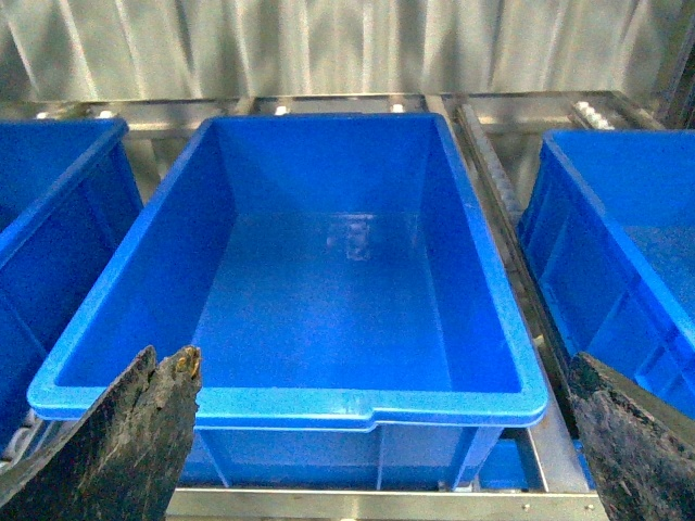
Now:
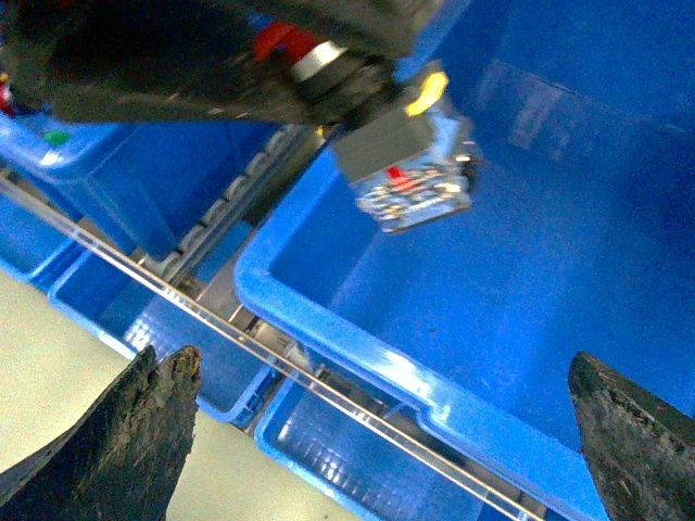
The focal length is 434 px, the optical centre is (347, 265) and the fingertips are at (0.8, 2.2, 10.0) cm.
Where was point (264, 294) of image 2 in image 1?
[52, 398]
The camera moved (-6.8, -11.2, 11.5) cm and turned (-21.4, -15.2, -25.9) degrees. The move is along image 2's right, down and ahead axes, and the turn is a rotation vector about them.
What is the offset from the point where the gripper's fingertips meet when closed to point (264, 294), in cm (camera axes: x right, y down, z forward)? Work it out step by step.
In image 1: (52, 398)
Lens distortion: small
Corrected for the turn = (52, 398) rotated by (21.4, 15.2, 25.9) degrees = (204, 130)
Shift in y = 130 - 294 = -164 px
Pixels from centre = 130 - 265 = -135 px
Depth = (focal length * move down - pixels from centre * move ahead) / shift = (434 * (-11.2) - (-135) * 11.5) / (-164) = (-4860.8 - (-1552.5)) / (-164) = -3308.3 / (-164) = 20.2 cm
Right of the camera = (x - centre x) * depth / focal length = (264 - 347) * 20.2 / 434 = -3.9 cm
Down from the camera = (y - centre y) * depth / focal length = (294 - 265) * 20.2 / 434 = 1.3 cm
From the fingertips = (right, down, depth) - fingertips = (-3.9, 1.3, 20.2) - (0.8, 2.2, 10.0) = (-4.7, -0.9, 10.2) cm
Would closing now pinch that exact spot? no
